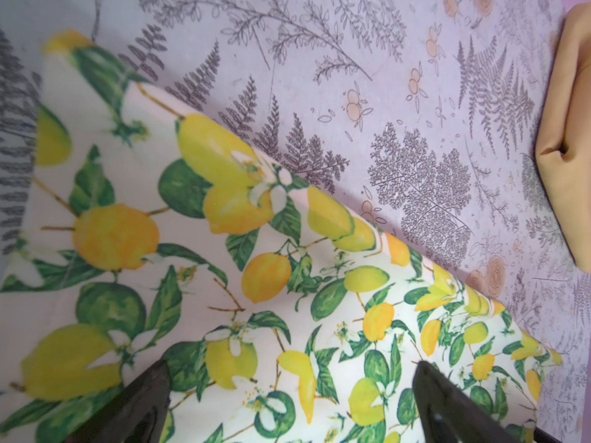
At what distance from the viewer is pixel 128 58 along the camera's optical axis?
0.299 feet

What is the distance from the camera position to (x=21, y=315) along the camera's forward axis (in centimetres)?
7.4

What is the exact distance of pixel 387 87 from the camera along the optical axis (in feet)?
0.518

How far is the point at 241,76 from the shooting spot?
0.111 metres

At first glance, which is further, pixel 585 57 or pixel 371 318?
pixel 585 57

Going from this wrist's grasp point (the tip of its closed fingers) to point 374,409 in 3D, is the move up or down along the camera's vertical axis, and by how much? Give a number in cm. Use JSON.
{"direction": "down", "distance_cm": 5.9}

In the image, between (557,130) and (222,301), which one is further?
(557,130)

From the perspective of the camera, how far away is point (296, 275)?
0.127 meters

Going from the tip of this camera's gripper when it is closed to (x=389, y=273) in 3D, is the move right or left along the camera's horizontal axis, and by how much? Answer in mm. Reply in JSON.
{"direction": "right", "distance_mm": 59}

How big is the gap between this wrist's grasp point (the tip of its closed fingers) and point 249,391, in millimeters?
33

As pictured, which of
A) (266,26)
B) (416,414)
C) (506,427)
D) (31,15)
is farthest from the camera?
(506,427)

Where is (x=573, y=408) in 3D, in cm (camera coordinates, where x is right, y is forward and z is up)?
(41.9, 36.4, -26.4)

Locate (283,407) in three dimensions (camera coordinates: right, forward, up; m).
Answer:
(-0.006, 0.121, -0.087)

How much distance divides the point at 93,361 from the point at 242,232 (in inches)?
2.55

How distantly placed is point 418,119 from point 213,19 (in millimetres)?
138

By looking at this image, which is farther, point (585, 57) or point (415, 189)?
point (585, 57)

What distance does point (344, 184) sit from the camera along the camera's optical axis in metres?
0.141

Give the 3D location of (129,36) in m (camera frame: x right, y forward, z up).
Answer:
(-0.060, 0.091, 0.062)

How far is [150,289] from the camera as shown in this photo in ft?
0.296

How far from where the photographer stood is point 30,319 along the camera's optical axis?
2.93 inches

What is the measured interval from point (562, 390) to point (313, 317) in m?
0.447

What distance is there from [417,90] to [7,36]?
0.198m

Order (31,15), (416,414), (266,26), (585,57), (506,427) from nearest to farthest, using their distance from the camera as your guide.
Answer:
1. (31,15)
2. (266,26)
3. (416,414)
4. (506,427)
5. (585,57)

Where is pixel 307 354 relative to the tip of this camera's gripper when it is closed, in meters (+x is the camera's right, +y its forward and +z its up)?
(0.006, 0.035, -0.012)

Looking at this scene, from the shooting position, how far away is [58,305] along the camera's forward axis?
0.255 ft

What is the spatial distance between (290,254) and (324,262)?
2.1 cm

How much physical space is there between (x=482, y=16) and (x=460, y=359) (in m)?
0.271
